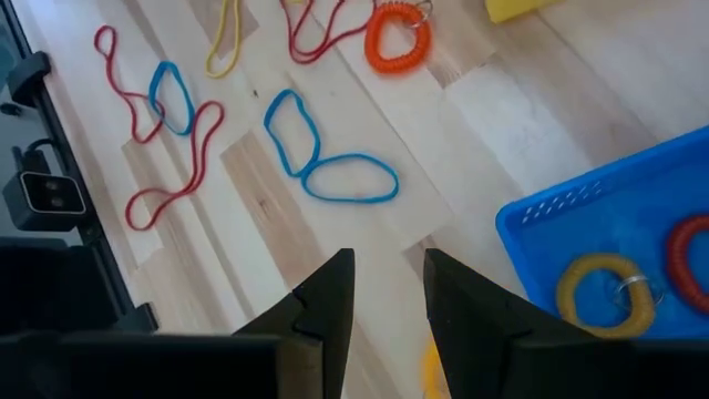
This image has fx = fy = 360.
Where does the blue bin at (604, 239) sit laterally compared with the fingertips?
right 138 mm

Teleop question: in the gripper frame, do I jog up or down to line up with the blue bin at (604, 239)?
down

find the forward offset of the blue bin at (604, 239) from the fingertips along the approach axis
roughly 96 mm

